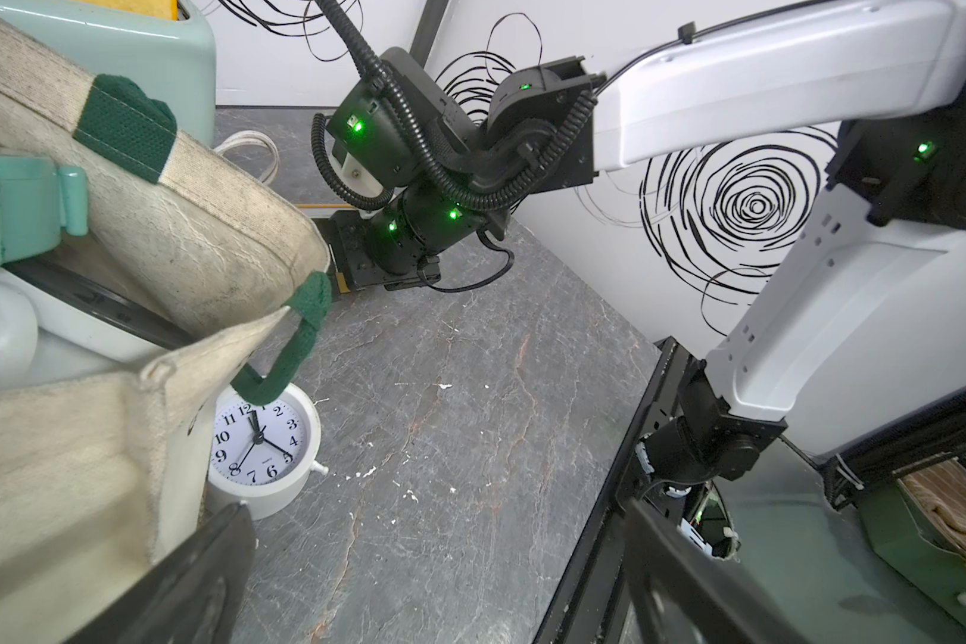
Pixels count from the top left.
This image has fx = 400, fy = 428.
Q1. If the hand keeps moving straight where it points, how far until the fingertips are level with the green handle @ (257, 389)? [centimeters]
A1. Close to 10.6 centimeters.

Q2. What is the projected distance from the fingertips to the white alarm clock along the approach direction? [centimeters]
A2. Roughly 15.3 centimeters ahead of the tips.

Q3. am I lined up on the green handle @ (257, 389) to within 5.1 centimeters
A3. No.

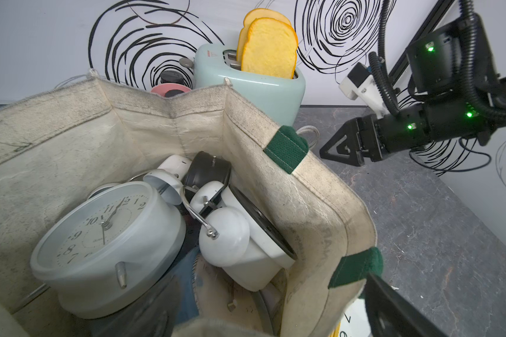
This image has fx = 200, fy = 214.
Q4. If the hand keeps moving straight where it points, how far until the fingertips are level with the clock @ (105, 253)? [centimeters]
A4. Close to 5.1 centimeters.

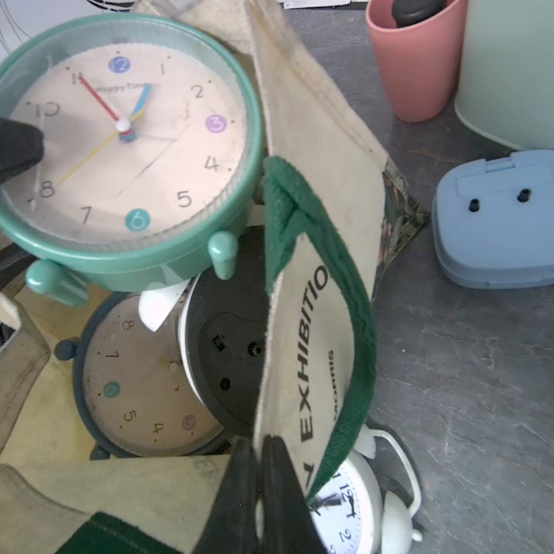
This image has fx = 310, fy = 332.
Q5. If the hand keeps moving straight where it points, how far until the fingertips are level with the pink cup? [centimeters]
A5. Close to 23.9 centimeters.

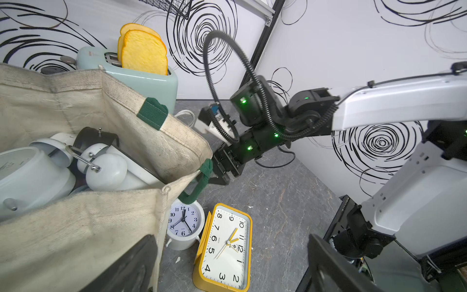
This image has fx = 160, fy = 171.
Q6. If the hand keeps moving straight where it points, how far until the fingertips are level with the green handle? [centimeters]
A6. Close to 14.7 centimeters.

